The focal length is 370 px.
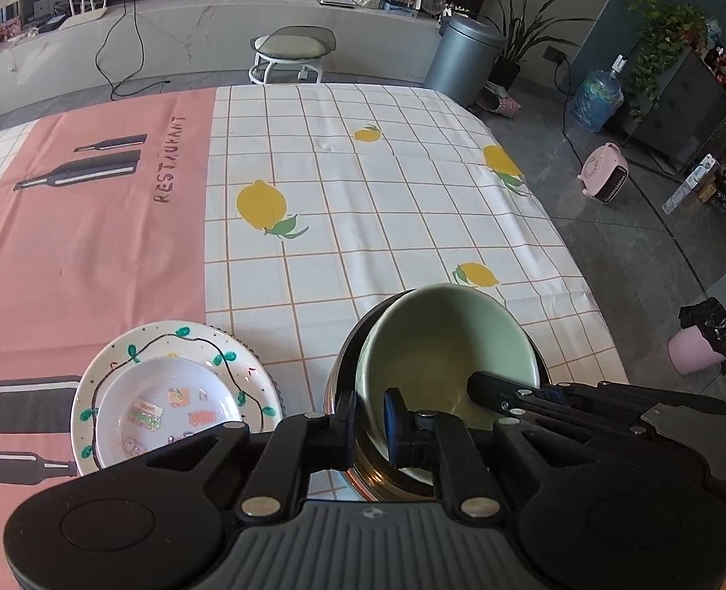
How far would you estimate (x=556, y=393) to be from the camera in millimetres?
161

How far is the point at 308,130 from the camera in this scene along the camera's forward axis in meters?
0.411

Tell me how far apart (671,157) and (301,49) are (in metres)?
2.998

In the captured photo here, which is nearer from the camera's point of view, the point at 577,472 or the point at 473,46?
the point at 577,472

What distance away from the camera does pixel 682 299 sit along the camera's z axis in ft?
3.831

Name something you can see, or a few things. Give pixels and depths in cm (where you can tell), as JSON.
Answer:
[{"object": "stool", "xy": [292, 53], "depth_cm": 99.0}, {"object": "grey bin", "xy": [461, 57], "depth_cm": 118.8}, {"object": "pink heater", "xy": [605, 172], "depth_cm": 121.5}, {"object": "dark steel bowl", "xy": [342, 370]}, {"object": "table", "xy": [395, 215], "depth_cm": 36.3}, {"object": "pale green bowl", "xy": [440, 345], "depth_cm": 18.4}]

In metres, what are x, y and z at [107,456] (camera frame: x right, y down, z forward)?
(-0.152, 0.093, 0.168)

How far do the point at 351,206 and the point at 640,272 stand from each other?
132.9cm

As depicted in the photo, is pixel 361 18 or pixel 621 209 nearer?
pixel 361 18

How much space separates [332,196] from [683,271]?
1.818 m

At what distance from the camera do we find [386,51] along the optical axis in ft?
4.222

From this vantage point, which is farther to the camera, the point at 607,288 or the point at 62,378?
the point at 607,288

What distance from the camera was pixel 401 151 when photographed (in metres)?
0.428

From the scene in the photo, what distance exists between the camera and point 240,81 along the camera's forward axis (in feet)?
3.807

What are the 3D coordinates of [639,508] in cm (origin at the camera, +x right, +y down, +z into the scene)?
(5.1, 3.9, 4.6)

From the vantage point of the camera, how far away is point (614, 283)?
1.053 m

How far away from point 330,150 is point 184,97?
0.226 metres

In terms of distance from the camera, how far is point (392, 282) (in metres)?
0.316
